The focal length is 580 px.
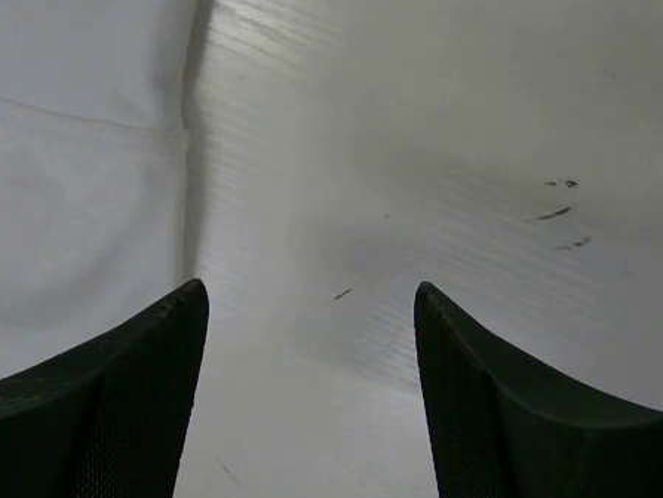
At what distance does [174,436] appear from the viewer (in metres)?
0.119

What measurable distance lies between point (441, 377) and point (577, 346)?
0.131 metres

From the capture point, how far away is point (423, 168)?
20.1cm

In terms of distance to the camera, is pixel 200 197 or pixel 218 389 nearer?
pixel 200 197

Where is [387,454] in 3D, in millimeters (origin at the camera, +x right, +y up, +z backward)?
(23, -84, -243)

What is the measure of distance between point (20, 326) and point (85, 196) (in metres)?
0.066

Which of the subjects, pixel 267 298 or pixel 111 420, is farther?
pixel 267 298

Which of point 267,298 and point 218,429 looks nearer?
point 267,298

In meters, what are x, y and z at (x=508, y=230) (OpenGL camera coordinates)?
(0.062, 0.007, -0.206)

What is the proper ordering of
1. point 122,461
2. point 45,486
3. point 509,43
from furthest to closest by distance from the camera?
point 509,43 → point 122,461 → point 45,486

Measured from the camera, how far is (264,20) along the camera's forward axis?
0.189 meters

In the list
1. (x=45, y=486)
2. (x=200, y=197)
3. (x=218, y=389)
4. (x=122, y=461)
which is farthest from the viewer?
(x=218, y=389)

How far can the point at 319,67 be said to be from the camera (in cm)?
19.2

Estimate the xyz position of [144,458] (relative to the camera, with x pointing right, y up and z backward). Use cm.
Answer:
(-3.2, -3.6, -10.1)

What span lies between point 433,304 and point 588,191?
10.5 centimetres

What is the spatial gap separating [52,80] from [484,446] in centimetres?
19.0

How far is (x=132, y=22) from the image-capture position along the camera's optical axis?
192mm

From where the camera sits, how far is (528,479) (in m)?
0.062

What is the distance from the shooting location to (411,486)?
0.812 ft

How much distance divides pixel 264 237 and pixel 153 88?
0.215ft

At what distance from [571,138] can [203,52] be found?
0.127m

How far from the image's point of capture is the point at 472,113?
0.193m

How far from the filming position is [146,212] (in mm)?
215
